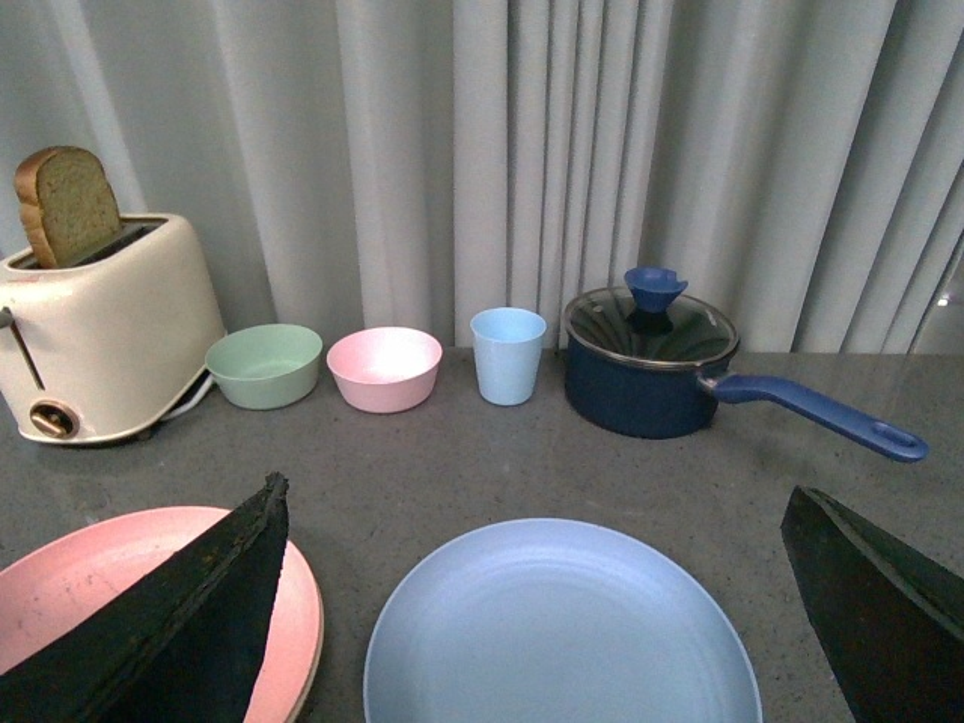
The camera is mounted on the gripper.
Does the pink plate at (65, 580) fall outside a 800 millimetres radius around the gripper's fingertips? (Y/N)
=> N
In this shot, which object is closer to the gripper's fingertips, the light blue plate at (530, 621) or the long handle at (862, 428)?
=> the light blue plate
